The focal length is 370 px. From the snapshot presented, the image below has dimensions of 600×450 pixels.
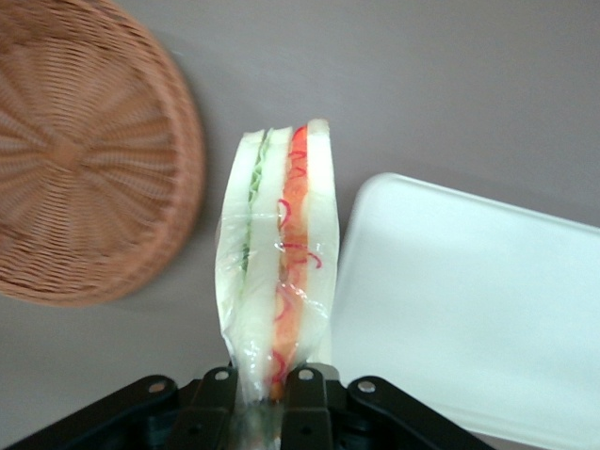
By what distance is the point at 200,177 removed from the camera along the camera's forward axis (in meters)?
0.333

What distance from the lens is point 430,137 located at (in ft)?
1.233

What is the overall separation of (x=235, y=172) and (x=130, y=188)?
242 mm

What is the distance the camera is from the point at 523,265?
396 mm

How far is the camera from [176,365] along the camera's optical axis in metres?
0.429

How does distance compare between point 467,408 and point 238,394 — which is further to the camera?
point 467,408

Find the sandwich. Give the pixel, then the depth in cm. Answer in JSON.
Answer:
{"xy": [276, 263], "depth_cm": 14.5}

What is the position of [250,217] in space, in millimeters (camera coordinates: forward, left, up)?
(159, 22, 3)

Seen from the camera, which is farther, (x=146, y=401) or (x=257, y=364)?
(x=257, y=364)

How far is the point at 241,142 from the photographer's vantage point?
0.642ft

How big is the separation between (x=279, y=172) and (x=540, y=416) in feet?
1.530

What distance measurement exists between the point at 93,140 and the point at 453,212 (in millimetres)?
378

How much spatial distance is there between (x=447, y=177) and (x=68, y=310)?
1.472 ft

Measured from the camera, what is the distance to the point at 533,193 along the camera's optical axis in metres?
0.383

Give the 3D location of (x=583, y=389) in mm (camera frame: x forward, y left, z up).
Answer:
(421, -331, -192)

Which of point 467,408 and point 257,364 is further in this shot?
point 467,408

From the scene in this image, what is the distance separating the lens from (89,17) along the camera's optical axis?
31.5cm

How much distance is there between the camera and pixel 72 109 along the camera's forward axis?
0.362 meters

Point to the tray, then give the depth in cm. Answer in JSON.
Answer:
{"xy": [487, 310], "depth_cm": 40.6}
